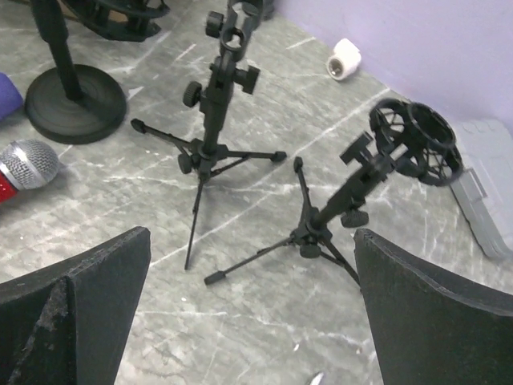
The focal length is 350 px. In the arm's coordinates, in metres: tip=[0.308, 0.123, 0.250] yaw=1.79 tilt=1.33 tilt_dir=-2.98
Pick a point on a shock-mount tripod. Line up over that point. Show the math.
Shock-mount tripod: pixel (203, 152)
Spot straight below the gripper: (204, 309)
Error right in the image: about -0.018 m
Error up in the image: about 0.140 m
Image right, in the arm's axes = (cos(yaw), sin(yaw)) = (cos(1.79), sin(1.79)) = (-0.217, 0.976)
Image up, in the arm's axes = (-sin(yaw), cos(yaw)) = (-0.976, -0.217)
Move = error right * image right + error up * image up = -0.018 * (-0.217, 0.976) + 0.140 * (-0.976, -0.217) = (-0.133, -0.048) m
Goal = tip + move = (0.308, 0.123) + (-0.133, -0.048) = (0.175, 0.075) m
Distance to move = sqrt((-0.133)^2 + (-0.048)^2) = 0.141 m
Lined up before moving (within 0.02 m)? 0.141 >= 0.02, so no
